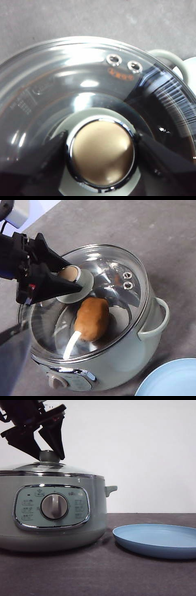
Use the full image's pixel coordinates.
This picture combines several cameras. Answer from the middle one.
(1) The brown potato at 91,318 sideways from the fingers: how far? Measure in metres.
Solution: That's 0.058 metres left.
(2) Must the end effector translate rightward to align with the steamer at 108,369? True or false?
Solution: False
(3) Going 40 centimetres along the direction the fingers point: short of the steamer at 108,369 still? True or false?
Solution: False
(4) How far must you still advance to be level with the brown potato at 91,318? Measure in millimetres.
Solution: Still 298 millimetres.
